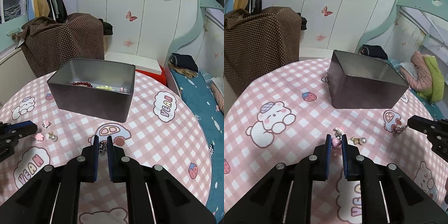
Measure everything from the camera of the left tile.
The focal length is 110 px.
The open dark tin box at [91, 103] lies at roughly 166 mm from the camera.
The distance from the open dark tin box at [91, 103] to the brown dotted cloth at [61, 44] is 530 mm.
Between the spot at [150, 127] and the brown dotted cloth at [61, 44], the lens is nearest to the spot at [150, 127].
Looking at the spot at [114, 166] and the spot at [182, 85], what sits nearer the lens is the spot at [114, 166].
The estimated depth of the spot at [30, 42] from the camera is 467 mm.
